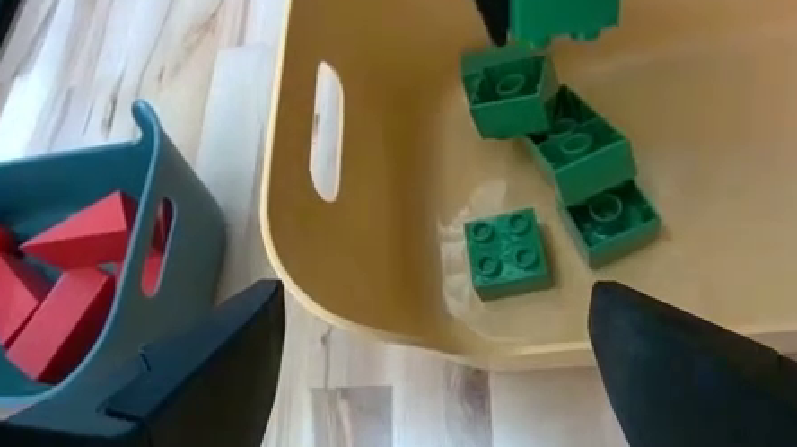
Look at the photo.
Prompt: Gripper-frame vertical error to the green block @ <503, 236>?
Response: Down: 43 mm

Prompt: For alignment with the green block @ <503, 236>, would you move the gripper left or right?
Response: Right

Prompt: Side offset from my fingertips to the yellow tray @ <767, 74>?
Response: Right: 167 mm

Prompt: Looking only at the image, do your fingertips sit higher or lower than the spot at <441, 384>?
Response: Higher

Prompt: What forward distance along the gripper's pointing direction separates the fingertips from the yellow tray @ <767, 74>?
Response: 180 mm

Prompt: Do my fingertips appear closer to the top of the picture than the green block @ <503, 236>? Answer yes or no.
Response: No

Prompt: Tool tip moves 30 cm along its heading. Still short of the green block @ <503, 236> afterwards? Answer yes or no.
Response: No

